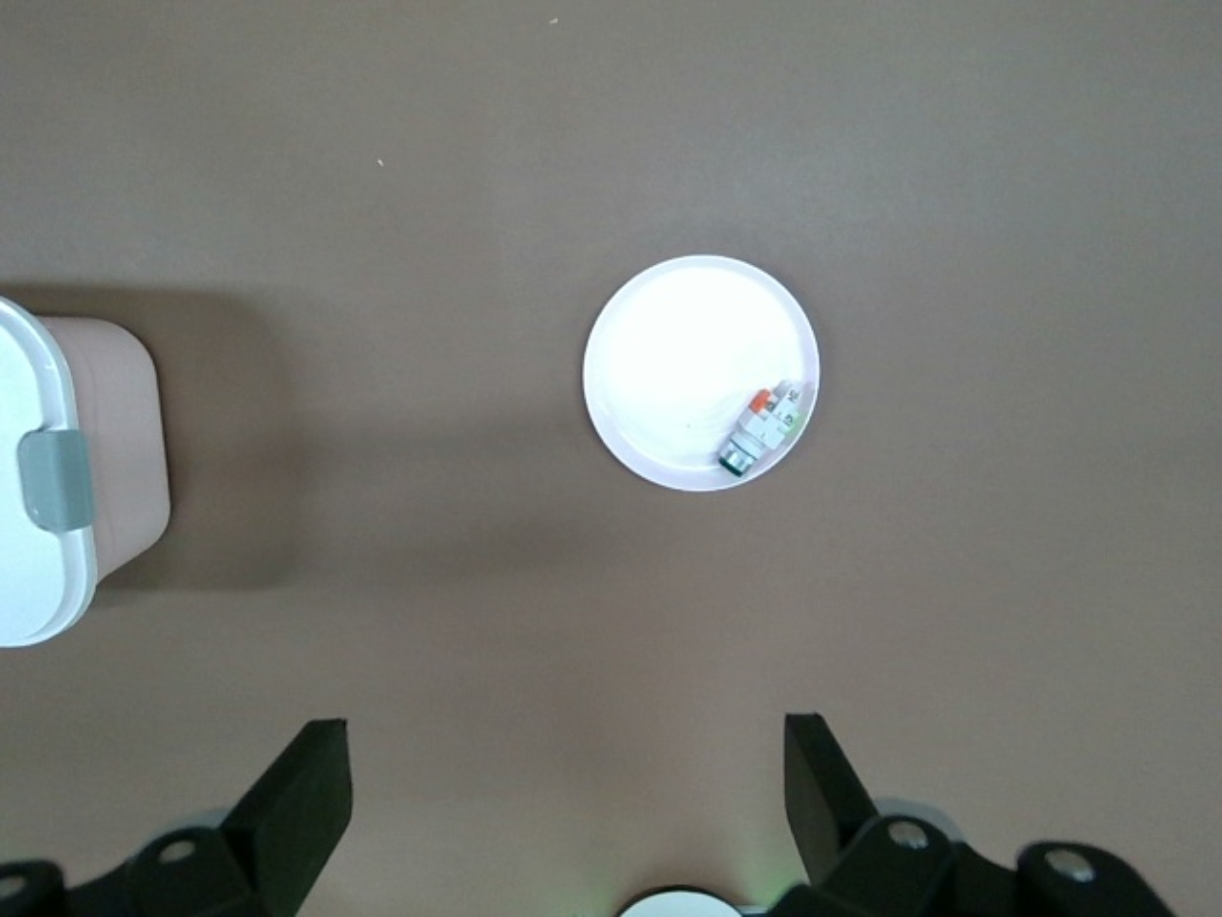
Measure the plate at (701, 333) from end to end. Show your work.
Physical size: about 18.5 cm
Opposite edges: (583, 373), (820, 373)
Size in pixels = 820 - 583 = 237 px
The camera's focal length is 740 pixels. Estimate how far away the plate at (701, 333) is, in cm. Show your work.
Depth = focal length * physical size / size in pixels = 740 * 18.5 / 237 = 57.8 cm
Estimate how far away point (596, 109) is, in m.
0.56
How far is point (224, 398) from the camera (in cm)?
60.9
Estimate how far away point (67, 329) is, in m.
0.51
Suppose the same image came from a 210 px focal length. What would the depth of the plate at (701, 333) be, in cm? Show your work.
Depth = focal length * physical size / size in pixels = 210 * 18.5 / 237 = 16.4 cm
